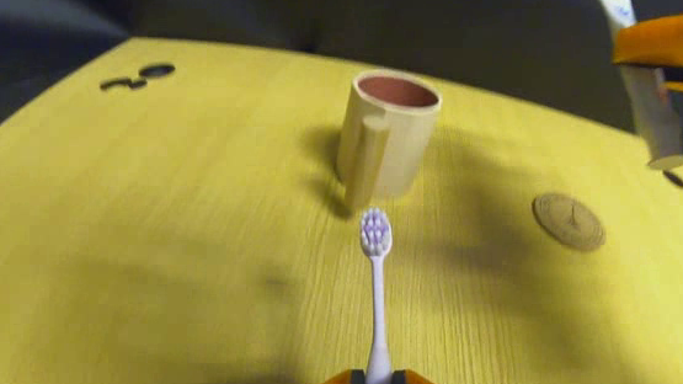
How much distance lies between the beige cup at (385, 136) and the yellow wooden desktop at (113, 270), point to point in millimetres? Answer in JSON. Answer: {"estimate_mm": 228}
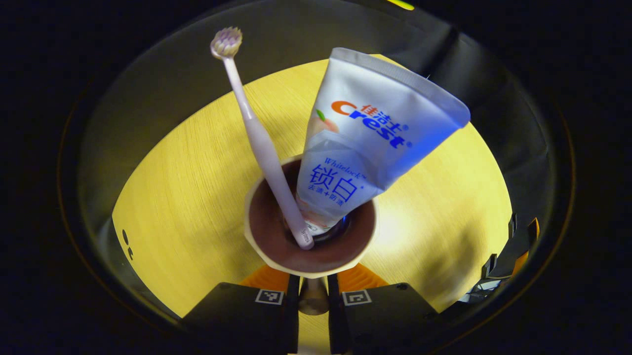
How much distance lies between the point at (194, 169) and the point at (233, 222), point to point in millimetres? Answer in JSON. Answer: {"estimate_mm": 120}
